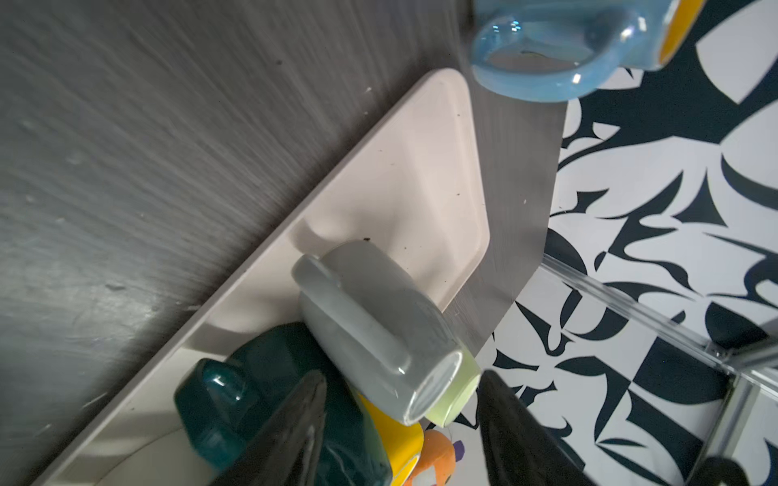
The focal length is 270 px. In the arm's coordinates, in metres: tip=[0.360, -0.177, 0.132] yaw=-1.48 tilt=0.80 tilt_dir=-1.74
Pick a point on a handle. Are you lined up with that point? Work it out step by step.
Handle: pixel (314, 277)
Where the gripper would land if lowered straight down: (265, 243)
Offset right in the image: about 0.013 m
Offset up in the image: about -0.014 m
Image right, in the arm's axes = (cos(yaw), sin(yaw)) = (cos(-1.48), sin(-1.48)) = (0.091, -0.996)
Image up, in the arm's axes = (-sin(yaw), cos(yaw)) = (0.996, 0.091)
Move = offset right * image right + offset up * image up = 0.013 * (0.091, -0.996) + (-0.014) * (0.996, 0.091) = (-0.013, -0.014) m
New position = tip + move = (0.360, -0.177) + (-0.013, -0.014) = (0.347, -0.191) m
Distance to move = sqrt((-0.013)^2 + (-0.014)^2) = 0.019 m
Lined up (within 0.02 m)? 0.019 < 0.02, so yes
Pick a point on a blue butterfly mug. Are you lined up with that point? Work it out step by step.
Blue butterfly mug: pixel (549, 47)
Where the gripper would land if lowered straight down: (265, 243)
Offset right in the image: about 0.163 m
Offset up in the image: about 0.083 m
Image right, in the arm's axes = (cos(yaw), sin(yaw)) = (cos(-1.48), sin(-1.48)) = (0.091, -0.996)
Image up, in the arm's axes = (-sin(yaw), cos(yaw)) = (0.996, 0.091)
Move = offset right * image right + offset up * image up = 0.163 * (0.091, -0.996) + 0.083 * (0.996, 0.091) = (0.098, -0.155) m
New position = tip + move = (0.360, -0.177) + (0.098, -0.155) = (0.458, -0.332) m
Distance to move = sqrt(0.098^2 + (-0.155)^2) = 0.183 m
Lined up (within 0.02 m)? 0.183 >= 0.02, so no
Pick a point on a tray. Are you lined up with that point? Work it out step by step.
Tray: pixel (401, 195)
Where the gripper would land if lowered straight down: (265, 243)
Offset right in the image: about 0.107 m
Offset up in the image: about -0.013 m, after correcting for the viewing angle (in raw pixels, the point is above the landing spot)
Image right, in the arm's axes = (cos(yaw), sin(yaw)) = (cos(-1.48), sin(-1.48)) = (0.091, -0.996)
Image up, in the arm's axes = (-sin(yaw), cos(yaw)) = (0.996, 0.091)
Move = offset right * image right + offset up * image up = 0.107 * (0.091, -0.996) + (-0.013) * (0.996, 0.091) = (-0.003, -0.108) m
New position = tip + move = (0.360, -0.177) + (-0.003, -0.108) = (0.357, -0.285) m
Distance to move = sqrt((-0.003)^2 + (-0.108)^2) = 0.108 m
Lined up (within 0.02 m)? 0.108 >= 0.02, so no
